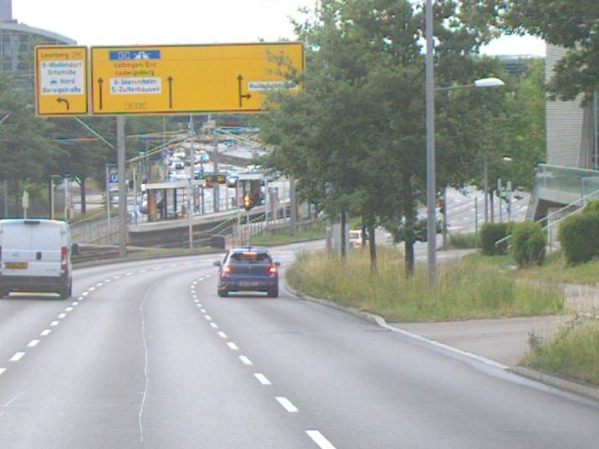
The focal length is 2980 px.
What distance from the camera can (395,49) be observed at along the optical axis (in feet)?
240

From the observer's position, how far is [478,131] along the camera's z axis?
7130 cm

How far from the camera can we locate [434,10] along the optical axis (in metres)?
69.7

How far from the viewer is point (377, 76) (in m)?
69.8
